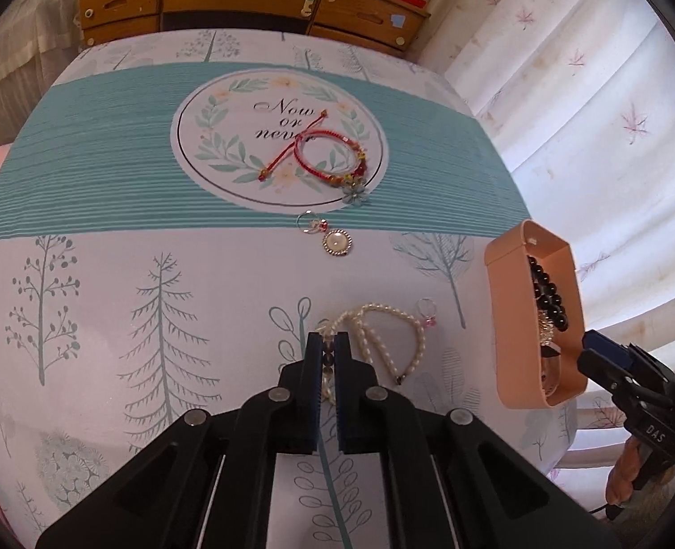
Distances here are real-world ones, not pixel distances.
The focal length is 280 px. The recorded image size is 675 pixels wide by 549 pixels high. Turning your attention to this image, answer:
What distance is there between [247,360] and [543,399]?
0.716 feet

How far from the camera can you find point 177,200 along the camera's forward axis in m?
0.162

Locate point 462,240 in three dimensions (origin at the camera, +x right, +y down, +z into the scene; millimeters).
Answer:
(119, -32, 241)

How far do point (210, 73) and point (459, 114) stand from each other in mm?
366

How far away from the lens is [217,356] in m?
0.140

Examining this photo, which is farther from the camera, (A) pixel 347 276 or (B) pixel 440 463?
(A) pixel 347 276

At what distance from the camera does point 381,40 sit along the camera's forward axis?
65.5 centimetres

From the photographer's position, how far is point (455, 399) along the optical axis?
18.1 centimetres

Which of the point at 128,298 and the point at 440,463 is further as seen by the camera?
the point at 128,298

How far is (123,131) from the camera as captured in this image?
161 mm

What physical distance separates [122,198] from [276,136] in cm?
13.6

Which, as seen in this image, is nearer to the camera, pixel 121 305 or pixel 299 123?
pixel 121 305

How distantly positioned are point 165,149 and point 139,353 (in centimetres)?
15.5

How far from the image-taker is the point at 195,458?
0.051 metres

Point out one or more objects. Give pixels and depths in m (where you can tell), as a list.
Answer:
- round pearl pendant [337, 242]: 0.191 m
- silver ring [310, 222]
- red cord bracelet [328, 156]
- pink stone [427, 310]: 0.199 m
- pearl necklace [381, 337]
- blue flower charm [355, 193]: 0.207 m

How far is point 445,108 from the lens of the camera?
1.133ft

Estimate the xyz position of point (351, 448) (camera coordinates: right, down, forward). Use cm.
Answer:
(0.4, 5.1, 6.8)

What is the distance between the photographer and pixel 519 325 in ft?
0.626
